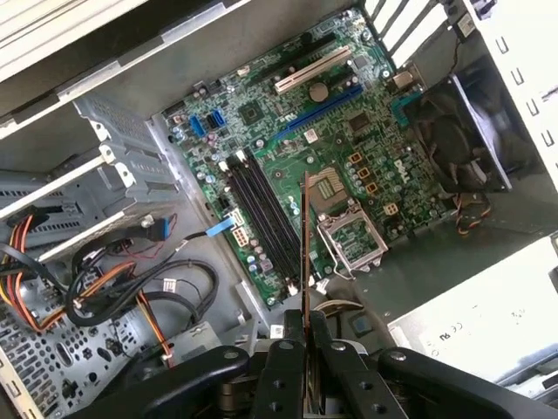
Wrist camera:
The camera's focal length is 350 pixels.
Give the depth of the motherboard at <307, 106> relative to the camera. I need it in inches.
14.6
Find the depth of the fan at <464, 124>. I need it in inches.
9.8
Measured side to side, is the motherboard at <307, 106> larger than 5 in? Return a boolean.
True
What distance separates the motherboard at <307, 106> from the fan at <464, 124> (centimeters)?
16.8
